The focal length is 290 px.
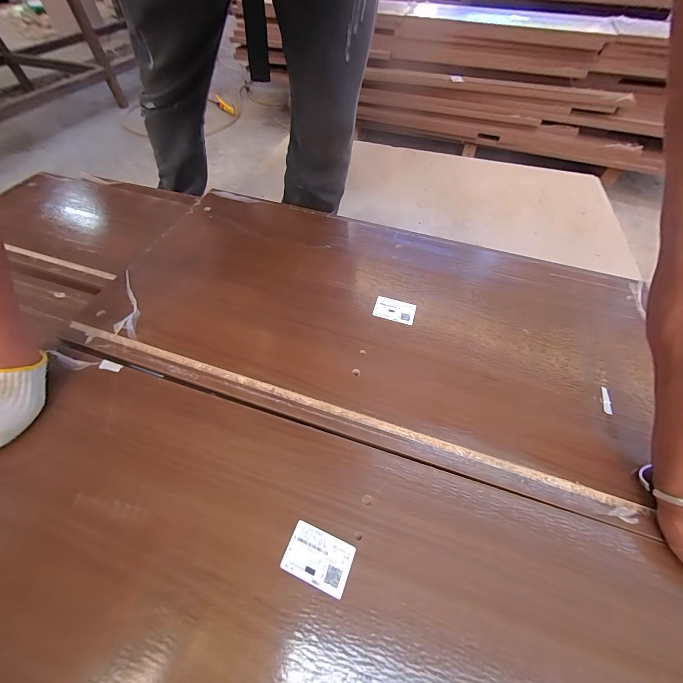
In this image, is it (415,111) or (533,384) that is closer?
(533,384)

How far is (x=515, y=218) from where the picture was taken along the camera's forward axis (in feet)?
2.862

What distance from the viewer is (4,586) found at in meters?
0.253

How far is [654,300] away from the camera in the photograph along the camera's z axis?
247 mm

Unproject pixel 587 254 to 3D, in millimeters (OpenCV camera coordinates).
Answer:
(683, -243, 801)

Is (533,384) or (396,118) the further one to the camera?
(396,118)

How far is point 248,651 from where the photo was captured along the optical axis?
0.235m

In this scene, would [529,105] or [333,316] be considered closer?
[333,316]

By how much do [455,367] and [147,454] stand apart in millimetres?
383

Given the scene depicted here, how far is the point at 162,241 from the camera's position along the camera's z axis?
50.8 cm

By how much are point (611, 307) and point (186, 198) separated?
0.864 meters

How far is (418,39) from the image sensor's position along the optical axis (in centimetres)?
103.6

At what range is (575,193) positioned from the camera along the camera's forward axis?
3.102 feet

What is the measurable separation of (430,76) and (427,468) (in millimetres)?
1383

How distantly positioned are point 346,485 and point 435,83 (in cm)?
140.9

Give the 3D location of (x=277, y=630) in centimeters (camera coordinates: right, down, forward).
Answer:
(-5.4, 24.4, 24.4)

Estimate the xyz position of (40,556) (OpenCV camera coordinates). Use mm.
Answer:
(-278, 198, 266)

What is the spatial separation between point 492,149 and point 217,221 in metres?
1.207

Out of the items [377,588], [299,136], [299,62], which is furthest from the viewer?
[299,136]

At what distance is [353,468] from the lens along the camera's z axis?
316mm

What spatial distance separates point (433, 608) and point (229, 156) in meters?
1.543

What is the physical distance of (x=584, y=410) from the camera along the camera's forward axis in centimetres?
36.1

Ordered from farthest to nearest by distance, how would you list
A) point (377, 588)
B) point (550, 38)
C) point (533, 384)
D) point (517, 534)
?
1. point (550, 38)
2. point (533, 384)
3. point (517, 534)
4. point (377, 588)
